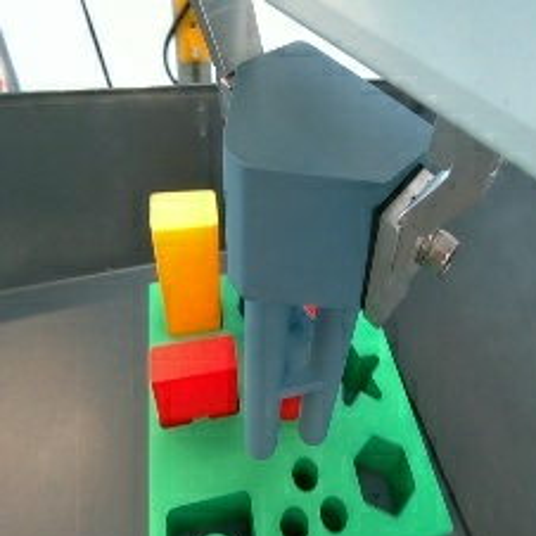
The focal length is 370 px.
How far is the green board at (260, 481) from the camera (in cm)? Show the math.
Actual size: about 22.5 cm
Edge pixels: (150, 520), (415, 428)
Size in pixels = sqrt((415 - 150)^2 + (520 - 428)^2) = 281 px
Distance = focal length * actual size / size in pixels = 370 * 22.5 / 281 = 29.6 cm
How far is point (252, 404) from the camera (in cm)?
18.5
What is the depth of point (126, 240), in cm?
42.9
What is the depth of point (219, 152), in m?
0.425
